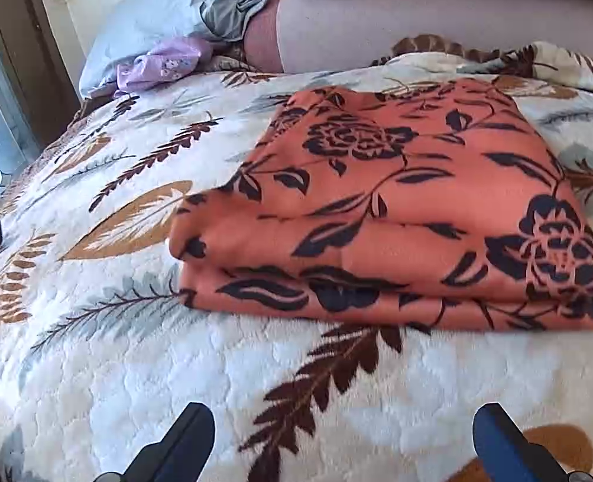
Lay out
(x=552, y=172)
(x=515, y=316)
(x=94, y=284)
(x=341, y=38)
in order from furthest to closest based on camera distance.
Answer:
(x=341, y=38) → (x=94, y=284) → (x=552, y=172) → (x=515, y=316)

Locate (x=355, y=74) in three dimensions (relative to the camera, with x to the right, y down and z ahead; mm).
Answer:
(85, -271, 536)

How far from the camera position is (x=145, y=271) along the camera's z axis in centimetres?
25.9

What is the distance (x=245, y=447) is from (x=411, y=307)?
10.0 cm

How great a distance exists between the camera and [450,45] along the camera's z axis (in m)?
0.484

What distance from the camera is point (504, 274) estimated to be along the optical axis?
138 millimetres

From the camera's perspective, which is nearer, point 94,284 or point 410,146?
point 410,146

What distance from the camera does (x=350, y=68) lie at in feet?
1.993

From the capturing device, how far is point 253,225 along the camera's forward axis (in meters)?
0.174

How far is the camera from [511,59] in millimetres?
433

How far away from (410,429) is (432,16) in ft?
2.056

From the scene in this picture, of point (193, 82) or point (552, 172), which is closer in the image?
point (552, 172)

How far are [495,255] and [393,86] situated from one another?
0.386 m

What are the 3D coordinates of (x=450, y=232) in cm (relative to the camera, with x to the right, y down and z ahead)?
(7.1, -0.6, 15.9)

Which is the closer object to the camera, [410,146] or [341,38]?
[410,146]

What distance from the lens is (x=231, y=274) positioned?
0.189 meters

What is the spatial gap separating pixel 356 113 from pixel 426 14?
1.282 ft

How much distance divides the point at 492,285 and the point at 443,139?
0.121 m

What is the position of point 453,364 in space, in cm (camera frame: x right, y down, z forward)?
(7.2, 5.5, 14.9)

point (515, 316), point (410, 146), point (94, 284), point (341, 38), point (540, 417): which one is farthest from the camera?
point (341, 38)

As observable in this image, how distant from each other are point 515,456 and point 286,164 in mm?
192

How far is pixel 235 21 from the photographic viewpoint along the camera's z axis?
657mm

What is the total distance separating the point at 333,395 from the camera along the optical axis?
151 millimetres
